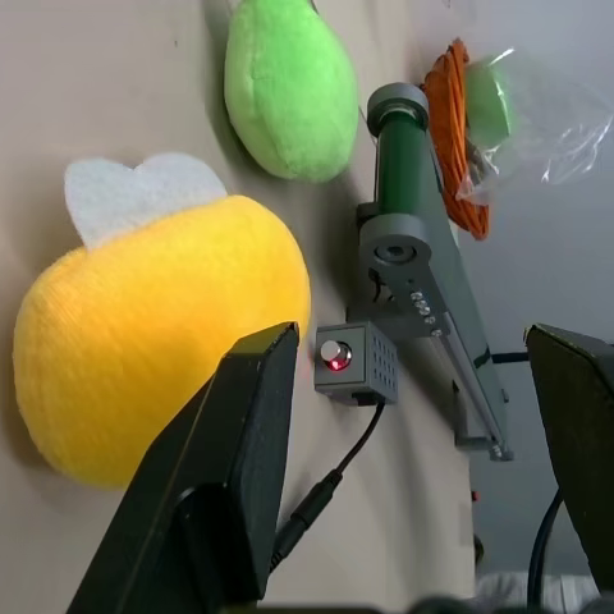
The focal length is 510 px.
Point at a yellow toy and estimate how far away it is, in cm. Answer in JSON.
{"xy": [150, 331], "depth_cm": 11.0}
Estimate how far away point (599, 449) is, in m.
0.074
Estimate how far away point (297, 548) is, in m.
0.238
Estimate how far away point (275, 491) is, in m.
0.084
